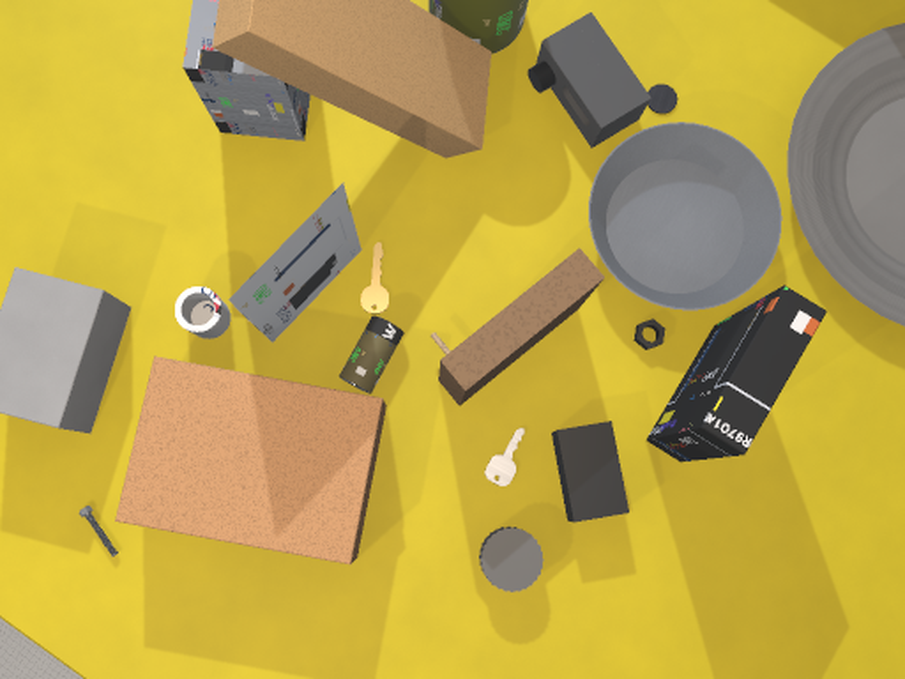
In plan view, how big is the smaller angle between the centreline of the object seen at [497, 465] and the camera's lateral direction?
61 degrees
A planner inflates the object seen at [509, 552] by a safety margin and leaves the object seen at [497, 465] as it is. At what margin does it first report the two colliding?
2.8 centimeters
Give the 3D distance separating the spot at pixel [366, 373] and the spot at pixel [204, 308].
12.9 centimeters
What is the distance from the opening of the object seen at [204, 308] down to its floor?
2.6 centimeters
